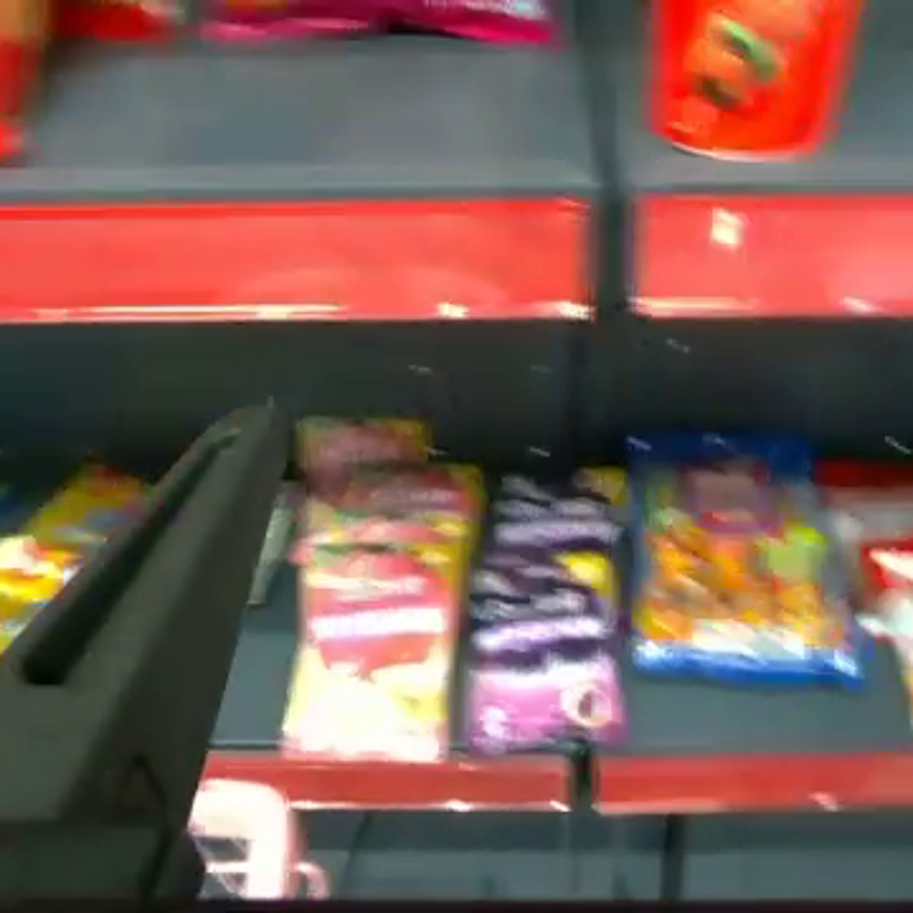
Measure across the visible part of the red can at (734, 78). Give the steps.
Real size ≈ 6.3 cm
Edges: (660, 78), (843, 78)
Size in pixels = 843 - 660 = 183 px
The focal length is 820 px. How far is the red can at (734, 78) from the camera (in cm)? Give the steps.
Depth = focal length · real size / size in pixels = 820 · 6.3 / 183 = 28.2 cm
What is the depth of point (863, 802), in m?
0.60
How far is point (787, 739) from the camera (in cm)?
57.0
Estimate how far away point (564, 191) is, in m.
0.28
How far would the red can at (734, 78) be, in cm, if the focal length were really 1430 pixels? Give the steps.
Depth = focal length · real size / size in pixels = 1430 · 6.3 / 183 = 49.2 cm
